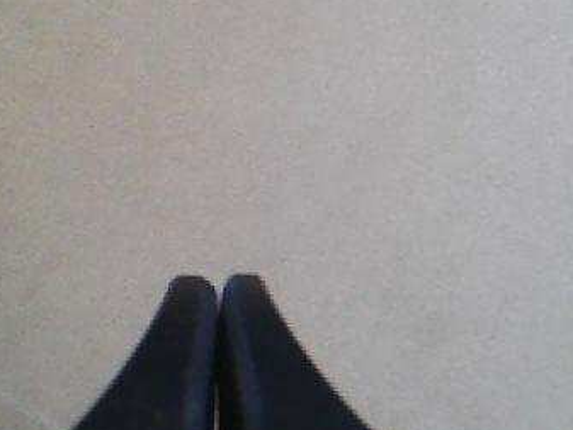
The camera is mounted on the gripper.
the point at x=544, y=128 camera distance: 31.1 centimetres.
lens-to-point at x=567, y=424 distance: 26.1 centimetres.
the point at x=225, y=119 distance from lens: 29.6 centimetres.
estimated 3D distance, the point at x=198, y=67 to the point at x=544, y=128: 12.7 centimetres.
